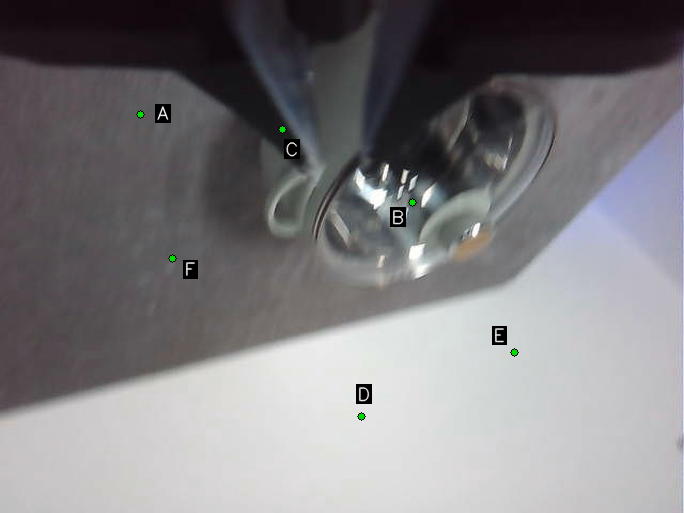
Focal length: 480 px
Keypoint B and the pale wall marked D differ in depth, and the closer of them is keypoint B.
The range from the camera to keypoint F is 54.4 centimeters.
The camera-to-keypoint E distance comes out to 98.5 centimeters.
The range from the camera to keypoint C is 10.2 centimeters.
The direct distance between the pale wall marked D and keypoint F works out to 42.6 centimeters.
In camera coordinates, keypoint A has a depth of 39.3 centimeters.
